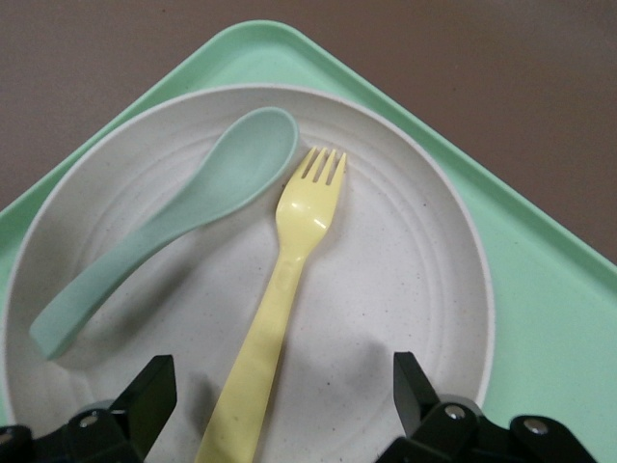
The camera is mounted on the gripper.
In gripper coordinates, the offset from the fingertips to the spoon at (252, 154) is 1.7 centimetres left, 9.5 centimetres up and 2.3 centimetres forward.
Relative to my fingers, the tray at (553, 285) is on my right.
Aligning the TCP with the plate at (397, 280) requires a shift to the right.
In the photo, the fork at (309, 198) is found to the right of the gripper.
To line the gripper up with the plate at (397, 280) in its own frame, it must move 3.8 centimetres up.
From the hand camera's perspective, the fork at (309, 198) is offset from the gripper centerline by 7.4 centimetres up.
